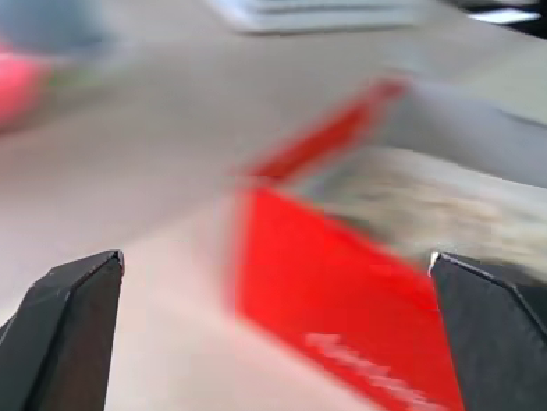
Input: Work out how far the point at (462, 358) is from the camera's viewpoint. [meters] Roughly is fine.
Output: 0.09
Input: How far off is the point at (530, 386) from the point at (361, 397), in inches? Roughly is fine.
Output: 7
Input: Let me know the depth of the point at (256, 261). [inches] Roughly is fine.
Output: 9
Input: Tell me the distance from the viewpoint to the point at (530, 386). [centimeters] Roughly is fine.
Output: 7
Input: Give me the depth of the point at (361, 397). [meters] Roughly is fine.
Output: 0.23
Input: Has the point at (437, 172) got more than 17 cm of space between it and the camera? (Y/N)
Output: Y.
